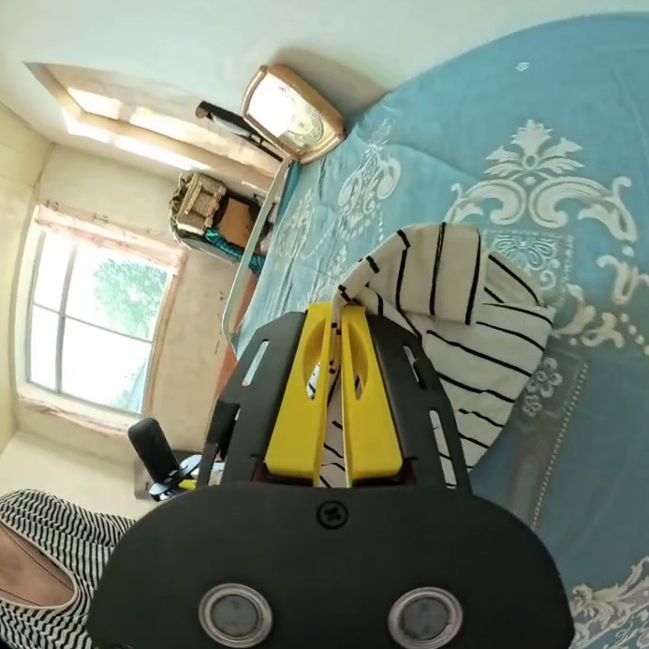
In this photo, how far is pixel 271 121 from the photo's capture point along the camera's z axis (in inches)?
32.33

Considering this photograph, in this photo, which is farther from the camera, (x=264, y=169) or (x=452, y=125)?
(x=264, y=169)

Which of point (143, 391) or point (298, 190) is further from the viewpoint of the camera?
point (143, 391)

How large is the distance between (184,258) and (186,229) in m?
0.740

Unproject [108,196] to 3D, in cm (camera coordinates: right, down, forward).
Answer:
(-253.1, -145.0, 220.8)

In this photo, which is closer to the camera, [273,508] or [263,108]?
[273,508]

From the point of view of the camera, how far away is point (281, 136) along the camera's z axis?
35.47 inches

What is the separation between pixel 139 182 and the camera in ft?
7.635

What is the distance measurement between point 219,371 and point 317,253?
323.5 cm

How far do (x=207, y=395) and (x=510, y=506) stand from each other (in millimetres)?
3870

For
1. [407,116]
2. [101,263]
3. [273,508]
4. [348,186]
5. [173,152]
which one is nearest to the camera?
[273,508]

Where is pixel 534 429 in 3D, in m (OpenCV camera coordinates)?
(0.179, 0.092, 0.173)

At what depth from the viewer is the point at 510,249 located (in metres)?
0.243

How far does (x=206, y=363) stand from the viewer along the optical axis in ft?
11.003

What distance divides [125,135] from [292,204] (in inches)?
71.64

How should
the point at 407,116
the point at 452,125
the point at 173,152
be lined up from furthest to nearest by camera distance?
1. the point at 173,152
2. the point at 407,116
3. the point at 452,125

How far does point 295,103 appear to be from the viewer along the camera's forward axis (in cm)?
66.4

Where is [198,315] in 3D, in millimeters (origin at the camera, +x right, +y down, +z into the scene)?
(-1611, -110, 3134)

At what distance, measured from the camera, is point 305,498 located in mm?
49

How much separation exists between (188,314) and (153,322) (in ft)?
1.843

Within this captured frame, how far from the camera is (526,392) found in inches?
7.36

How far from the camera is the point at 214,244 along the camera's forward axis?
2.453 meters

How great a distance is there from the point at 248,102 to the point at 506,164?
0.948 m
